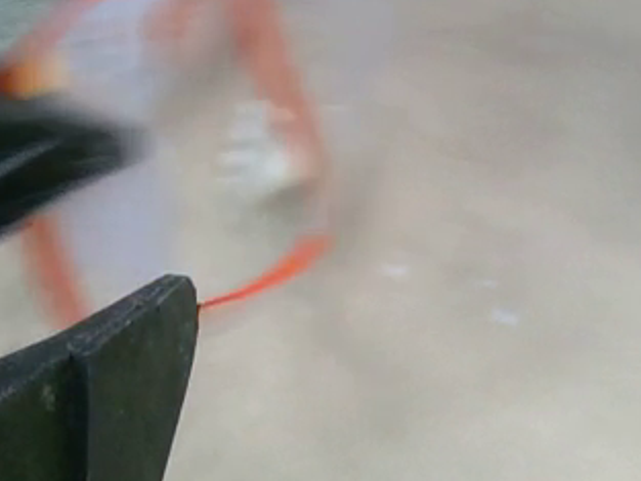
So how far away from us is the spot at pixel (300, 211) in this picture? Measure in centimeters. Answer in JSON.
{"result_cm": 48.1}
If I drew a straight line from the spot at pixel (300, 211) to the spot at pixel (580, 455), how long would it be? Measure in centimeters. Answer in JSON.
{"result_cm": 21.0}
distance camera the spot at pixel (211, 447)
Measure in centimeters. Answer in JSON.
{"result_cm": 47.6}
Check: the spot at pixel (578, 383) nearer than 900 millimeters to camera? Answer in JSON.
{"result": true}
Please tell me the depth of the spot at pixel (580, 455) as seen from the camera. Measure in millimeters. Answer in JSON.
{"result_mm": 375}
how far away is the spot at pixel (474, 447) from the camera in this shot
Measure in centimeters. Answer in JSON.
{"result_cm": 40.1}
